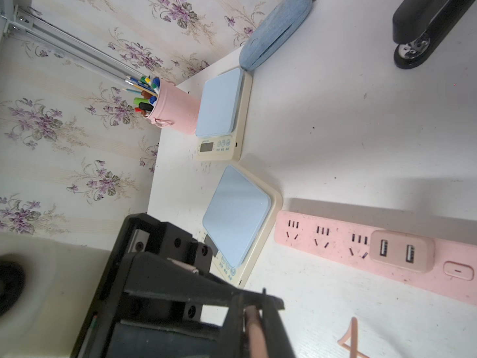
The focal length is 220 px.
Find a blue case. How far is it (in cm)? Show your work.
Location: (291, 12)
Edge pixels: (265, 18), (286, 39)
Size in the image = sqrt((286 - 265)**2 + (39 - 18)**2) = 30 px
Real size ~ 5.4 cm
Distance = focal length * real size / size in the image = 220 * 5.4 / 30 = 39.6 cm
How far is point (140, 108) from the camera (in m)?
0.480
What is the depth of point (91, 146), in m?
0.640
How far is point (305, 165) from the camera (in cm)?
33.0
